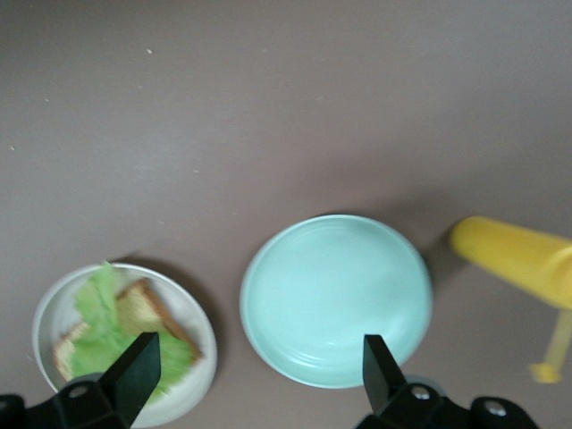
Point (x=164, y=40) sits 0.342 m from the camera.
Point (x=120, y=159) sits 0.366 m from the camera.
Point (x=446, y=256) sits 0.381 m from the camera.
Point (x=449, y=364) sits 0.407 m from the camera.
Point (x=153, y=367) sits 0.143 m from the camera.
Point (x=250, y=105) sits 0.353 m from the camera.
